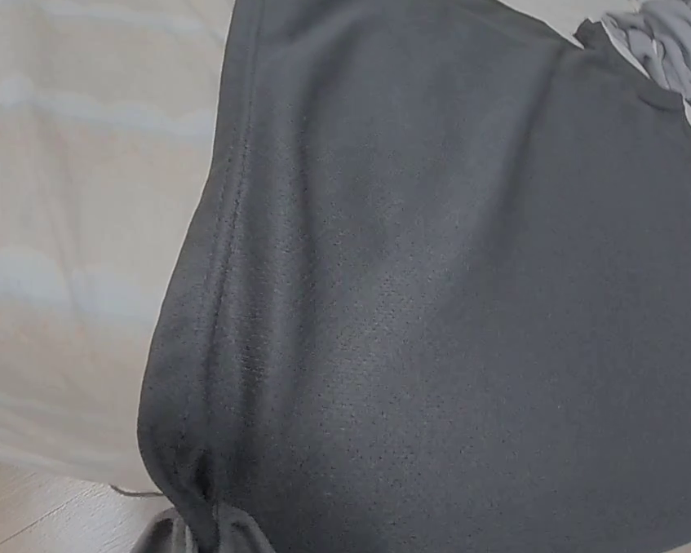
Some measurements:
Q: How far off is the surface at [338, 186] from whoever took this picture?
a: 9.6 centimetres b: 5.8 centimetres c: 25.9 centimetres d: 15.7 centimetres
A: d
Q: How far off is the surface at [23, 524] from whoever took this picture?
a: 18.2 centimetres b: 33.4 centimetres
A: b
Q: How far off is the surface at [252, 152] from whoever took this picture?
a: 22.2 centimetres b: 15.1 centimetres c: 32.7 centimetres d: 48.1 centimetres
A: b
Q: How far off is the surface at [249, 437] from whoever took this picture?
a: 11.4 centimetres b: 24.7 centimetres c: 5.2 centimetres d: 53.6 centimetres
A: a
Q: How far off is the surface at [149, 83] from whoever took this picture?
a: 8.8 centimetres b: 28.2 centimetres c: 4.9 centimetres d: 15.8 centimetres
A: d
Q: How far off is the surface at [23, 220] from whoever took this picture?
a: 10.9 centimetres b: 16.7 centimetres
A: a
